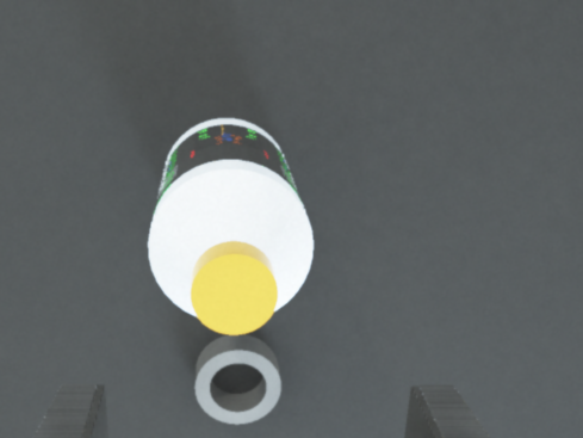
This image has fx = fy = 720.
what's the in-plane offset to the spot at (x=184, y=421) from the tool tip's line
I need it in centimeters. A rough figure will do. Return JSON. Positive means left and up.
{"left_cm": 3, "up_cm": -15}
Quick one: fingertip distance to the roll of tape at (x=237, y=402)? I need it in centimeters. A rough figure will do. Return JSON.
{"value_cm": 24}
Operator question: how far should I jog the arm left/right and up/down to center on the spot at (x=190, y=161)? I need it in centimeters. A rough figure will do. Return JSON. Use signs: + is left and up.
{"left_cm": 2, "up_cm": 3}
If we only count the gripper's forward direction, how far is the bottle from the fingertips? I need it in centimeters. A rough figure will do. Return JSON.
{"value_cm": 9}
